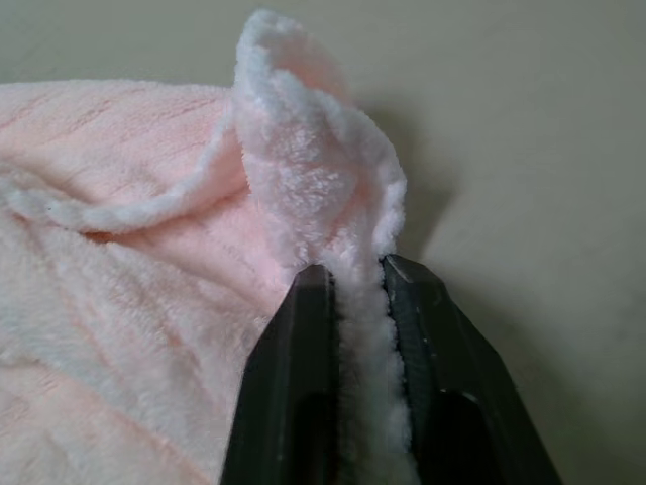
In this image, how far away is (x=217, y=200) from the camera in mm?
106

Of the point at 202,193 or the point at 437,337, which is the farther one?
the point at 202,193

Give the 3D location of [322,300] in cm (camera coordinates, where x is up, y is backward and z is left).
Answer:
(-1.1, -7.1, -0.1)

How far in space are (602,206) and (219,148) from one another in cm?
9.5

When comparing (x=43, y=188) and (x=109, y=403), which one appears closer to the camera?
(x=109, y=403)

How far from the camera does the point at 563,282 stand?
94mm

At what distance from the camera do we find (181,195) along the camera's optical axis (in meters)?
0.102

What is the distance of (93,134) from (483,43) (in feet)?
0.431

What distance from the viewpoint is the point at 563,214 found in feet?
0.328

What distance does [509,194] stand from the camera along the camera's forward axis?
10.5cm

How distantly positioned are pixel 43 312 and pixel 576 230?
0.125 m

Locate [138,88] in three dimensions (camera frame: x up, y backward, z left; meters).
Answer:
(0.050, -0.130, 0.059)

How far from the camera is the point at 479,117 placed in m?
0.118

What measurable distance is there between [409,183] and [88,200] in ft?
0.295

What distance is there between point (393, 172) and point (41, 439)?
0.325ft

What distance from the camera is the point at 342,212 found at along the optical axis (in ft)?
0.305

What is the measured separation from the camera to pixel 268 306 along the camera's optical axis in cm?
9.3

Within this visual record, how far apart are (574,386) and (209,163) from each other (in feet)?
0.321

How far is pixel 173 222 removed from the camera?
104mm

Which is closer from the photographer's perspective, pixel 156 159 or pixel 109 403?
pixel 109 403

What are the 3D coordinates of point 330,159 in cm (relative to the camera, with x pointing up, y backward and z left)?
(1.7, -8.5, -0.2)
